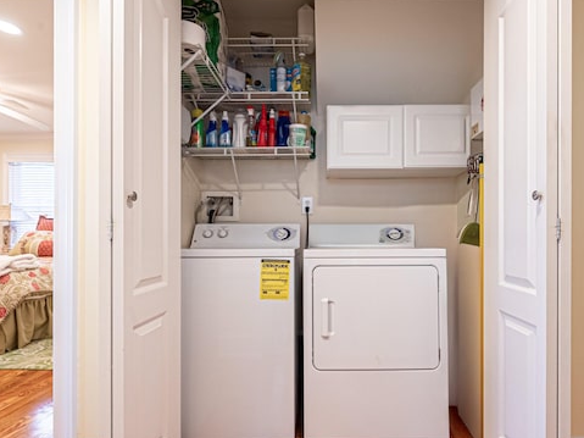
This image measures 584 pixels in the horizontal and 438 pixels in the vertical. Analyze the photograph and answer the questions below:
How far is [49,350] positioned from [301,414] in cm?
222

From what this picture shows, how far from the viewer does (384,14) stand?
6.15 feet

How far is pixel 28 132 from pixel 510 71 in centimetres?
588

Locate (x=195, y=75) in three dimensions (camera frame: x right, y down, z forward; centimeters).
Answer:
(-42, -64, 189)

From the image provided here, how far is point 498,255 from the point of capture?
1.37 m

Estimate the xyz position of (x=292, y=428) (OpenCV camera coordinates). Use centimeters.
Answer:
(0, 88, 170)

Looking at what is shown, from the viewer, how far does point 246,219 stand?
7.64ft

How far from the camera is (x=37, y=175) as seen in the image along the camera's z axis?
221 inches

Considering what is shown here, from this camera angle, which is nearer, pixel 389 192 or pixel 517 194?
pixel 517 194

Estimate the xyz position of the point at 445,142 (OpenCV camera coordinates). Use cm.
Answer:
(77, -38, 201)

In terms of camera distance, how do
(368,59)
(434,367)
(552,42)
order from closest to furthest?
(552,42), (434,367), (368,59)

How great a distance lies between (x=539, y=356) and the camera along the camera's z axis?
110cm

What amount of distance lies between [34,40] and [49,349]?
2.27 meters

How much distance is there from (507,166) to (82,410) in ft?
5.60

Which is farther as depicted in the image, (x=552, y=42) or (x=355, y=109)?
(x=355, y=109)

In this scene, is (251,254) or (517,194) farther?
(251,254)

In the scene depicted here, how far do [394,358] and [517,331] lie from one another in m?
0.58

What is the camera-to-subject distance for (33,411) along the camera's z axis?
2153 mm

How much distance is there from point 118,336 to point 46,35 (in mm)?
2796

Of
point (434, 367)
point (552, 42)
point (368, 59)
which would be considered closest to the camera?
point (552, 42)

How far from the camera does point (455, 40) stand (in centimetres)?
192

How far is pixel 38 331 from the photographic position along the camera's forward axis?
3.51 metres

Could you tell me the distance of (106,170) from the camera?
3.78 feet
